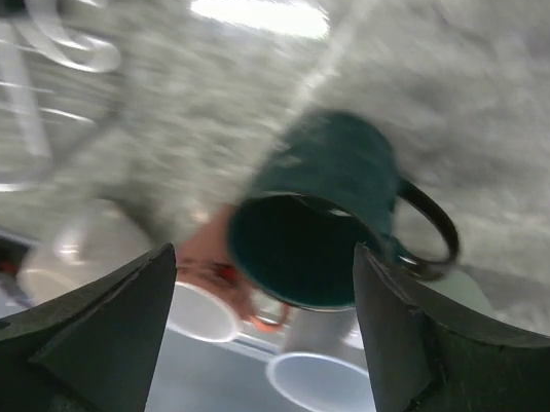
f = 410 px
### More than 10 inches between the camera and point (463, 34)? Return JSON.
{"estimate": false}

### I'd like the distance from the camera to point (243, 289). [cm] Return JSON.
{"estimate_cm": 27.1}

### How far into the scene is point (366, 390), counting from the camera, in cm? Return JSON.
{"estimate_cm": 27.9}

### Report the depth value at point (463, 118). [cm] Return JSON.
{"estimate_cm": 22.1}

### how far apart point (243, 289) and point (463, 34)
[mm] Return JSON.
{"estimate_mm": 195}

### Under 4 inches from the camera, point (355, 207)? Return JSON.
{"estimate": false}

